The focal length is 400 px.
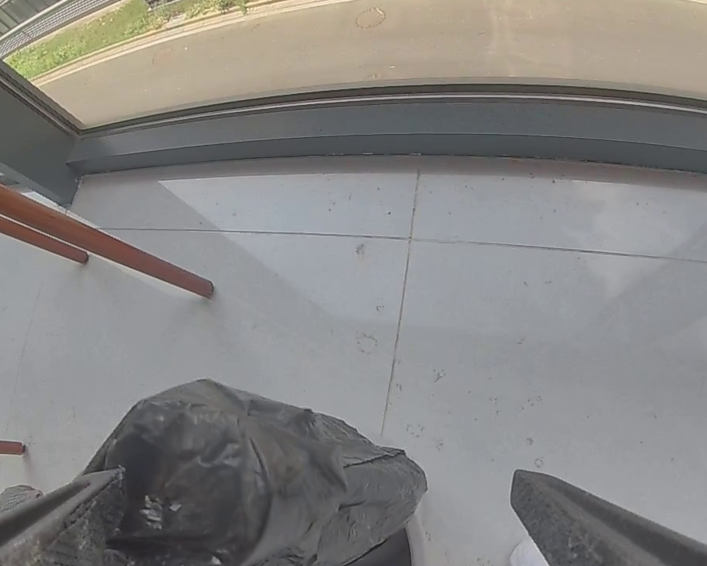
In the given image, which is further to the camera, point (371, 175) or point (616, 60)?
point (371, 175)

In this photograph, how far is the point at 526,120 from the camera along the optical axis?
1.725 feet

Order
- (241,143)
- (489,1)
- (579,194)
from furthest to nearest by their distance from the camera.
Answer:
(241,143)
(579,194)
(489,1)

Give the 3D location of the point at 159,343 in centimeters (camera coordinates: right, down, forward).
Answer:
(-32.6, 10.2, 63.5)

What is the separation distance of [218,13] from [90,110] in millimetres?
450

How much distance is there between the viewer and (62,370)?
67.8 centimetres

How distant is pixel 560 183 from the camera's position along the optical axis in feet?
1.791

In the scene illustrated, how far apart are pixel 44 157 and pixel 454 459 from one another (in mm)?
976

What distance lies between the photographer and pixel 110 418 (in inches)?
24.45

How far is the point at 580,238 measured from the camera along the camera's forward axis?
1.694ft

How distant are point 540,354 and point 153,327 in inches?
23.67

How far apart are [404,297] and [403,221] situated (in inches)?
4.47

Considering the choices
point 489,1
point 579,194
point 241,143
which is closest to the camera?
point 489,1

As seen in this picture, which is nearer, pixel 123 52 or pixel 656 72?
pixel 656 72

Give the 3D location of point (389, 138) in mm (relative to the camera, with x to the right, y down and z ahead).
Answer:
(55, -215, 588)

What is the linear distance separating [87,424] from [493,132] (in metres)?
0.826

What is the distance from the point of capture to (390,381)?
527 millimetres

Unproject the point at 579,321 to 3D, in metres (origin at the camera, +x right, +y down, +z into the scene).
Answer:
(0.291, 0.048, 0.488)

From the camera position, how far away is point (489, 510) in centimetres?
45.0

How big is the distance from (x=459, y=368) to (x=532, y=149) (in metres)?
0.323

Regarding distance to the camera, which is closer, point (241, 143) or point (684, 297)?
point (684, 297)

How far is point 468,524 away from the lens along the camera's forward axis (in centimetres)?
44.9

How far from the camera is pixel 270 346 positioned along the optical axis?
1.914 ft
